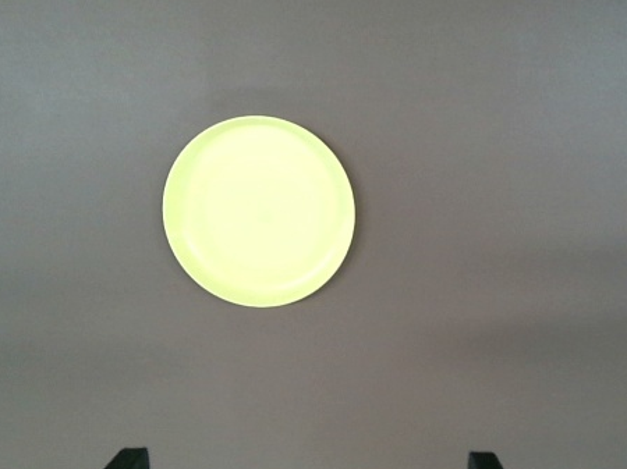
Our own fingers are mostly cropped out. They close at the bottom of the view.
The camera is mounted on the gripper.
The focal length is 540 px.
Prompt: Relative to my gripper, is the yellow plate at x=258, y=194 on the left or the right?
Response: Left.

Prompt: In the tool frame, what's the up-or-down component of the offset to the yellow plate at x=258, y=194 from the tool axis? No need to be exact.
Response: 90 mm up.

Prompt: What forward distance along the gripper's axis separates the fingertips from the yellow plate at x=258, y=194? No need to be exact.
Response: 374 mm.

